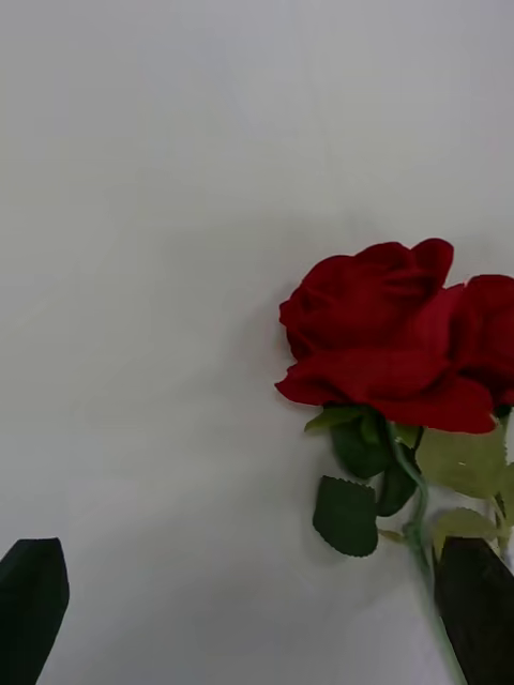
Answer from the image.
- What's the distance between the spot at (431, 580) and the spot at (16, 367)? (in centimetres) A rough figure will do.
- approximately 23 cm
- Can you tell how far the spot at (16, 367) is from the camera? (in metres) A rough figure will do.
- approximately 0.16 m
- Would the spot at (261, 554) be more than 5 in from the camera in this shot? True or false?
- true
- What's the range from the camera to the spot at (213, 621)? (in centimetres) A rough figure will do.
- approximately 18 cm
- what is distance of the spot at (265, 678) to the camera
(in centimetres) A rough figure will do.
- approximately 19 cm
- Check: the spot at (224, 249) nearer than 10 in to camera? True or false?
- true
